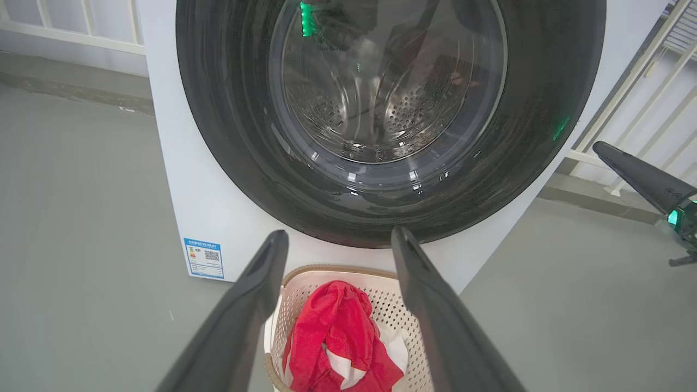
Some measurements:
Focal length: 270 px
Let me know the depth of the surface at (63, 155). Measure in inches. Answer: 32.9 inches.
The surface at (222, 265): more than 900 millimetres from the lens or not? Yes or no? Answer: No.
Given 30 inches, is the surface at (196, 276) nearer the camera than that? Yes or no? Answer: Yes.
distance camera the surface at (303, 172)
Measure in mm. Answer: 407 millimetres.
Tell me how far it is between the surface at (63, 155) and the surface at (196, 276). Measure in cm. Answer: 74.1 centimetres.
